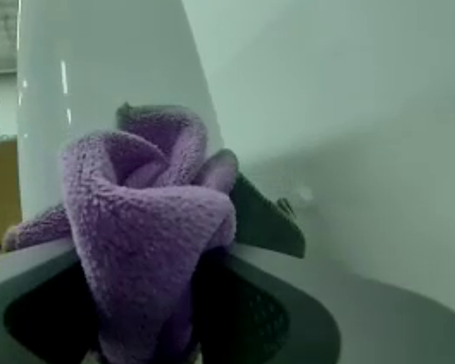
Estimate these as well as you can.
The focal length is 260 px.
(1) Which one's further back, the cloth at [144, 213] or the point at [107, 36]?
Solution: The point at [107, 36] is further.
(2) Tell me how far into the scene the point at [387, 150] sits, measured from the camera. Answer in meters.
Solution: Approximately 0.214 m.
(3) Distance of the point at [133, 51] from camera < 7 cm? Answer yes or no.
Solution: No
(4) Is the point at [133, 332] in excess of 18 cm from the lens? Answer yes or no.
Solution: No
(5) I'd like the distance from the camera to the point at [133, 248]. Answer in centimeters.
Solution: 7.8 cm or so.
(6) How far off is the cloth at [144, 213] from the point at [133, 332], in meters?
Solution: Roughly 0.047 m in a straight line.
